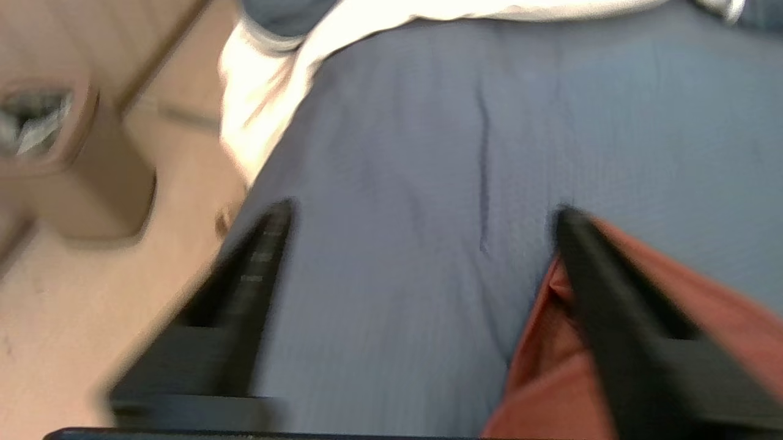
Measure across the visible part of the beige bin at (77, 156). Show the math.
Physical span ≈ 38.1 cm
Opposite edges: (77, 74), (77, 239)
Apparent span = 239 − 74 = 165 px
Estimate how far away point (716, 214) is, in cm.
33.4
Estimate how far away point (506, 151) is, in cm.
32.1
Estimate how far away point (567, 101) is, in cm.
35.3
